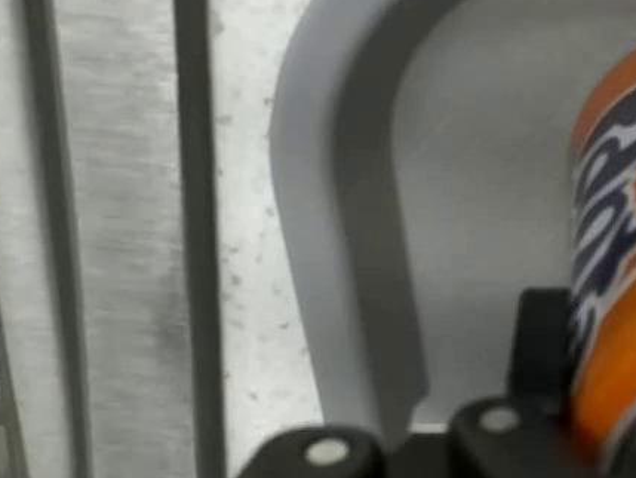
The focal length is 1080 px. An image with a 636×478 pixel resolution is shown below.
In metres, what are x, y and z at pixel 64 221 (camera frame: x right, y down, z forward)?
(-0.051, -0.004, 0.241)

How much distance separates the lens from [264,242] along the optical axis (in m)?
0.234

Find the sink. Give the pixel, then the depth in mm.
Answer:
(108, 79), 221 mm

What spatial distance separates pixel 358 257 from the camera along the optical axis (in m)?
0.215

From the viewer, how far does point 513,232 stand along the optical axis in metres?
0.218

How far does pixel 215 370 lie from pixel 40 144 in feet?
0.199

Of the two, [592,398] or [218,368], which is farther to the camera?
[218,368]

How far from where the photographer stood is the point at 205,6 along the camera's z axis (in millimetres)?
212

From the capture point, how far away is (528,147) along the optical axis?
20.9cm

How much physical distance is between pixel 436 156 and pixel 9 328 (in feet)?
0.349

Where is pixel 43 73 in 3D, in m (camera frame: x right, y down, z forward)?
(-0.051, -0.032, 0.226)

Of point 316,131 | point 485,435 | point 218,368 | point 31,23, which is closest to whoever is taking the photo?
point 485,435

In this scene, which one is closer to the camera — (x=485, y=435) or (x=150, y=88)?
(x=485, y=435)

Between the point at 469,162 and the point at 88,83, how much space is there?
2.92 inches

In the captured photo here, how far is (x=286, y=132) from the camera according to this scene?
0.201m

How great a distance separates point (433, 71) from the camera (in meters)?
0.206

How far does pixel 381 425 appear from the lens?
230 mm

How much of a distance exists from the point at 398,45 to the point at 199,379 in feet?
0.307
